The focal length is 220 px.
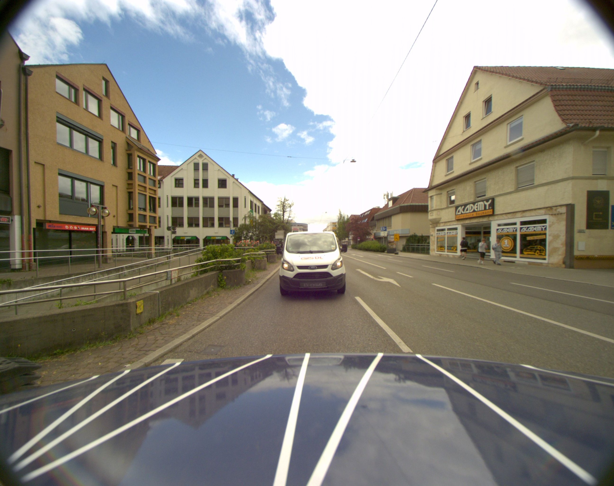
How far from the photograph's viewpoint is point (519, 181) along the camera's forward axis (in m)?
14.0

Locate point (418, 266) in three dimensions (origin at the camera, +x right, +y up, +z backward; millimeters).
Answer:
(7288, -1403, -14242)

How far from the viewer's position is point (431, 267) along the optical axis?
13.7m

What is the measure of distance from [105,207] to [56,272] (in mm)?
5814

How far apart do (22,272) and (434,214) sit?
30.7 metres

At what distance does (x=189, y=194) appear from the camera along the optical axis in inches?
1414

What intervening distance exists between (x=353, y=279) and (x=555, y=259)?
38.5 ft

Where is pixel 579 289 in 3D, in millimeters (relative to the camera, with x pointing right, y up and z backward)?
(9709, -1559, -7729)

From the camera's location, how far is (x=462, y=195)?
19.0m

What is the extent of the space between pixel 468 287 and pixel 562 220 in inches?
361

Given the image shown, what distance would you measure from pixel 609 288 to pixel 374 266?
906 centimetres

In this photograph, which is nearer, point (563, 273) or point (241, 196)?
point (563, 273)

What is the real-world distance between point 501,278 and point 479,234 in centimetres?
1124

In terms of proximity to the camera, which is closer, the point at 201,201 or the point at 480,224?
the point at 480,224

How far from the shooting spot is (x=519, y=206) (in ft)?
45.4

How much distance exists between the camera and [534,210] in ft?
42.3

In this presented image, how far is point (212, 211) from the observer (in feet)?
119

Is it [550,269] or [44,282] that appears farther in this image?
[550,269]

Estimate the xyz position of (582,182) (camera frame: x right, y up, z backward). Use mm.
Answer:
(14112, 3217, -11110)

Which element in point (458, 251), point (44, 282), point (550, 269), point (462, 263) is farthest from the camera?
point (458, 251)

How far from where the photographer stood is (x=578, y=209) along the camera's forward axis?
11.1m

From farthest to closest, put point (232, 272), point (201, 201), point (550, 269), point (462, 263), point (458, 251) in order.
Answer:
point (201, 201)
point (458, 251)
point (462, 263)
point (550, 269)
point (232, 272)

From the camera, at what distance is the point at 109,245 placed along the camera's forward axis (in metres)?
16.8
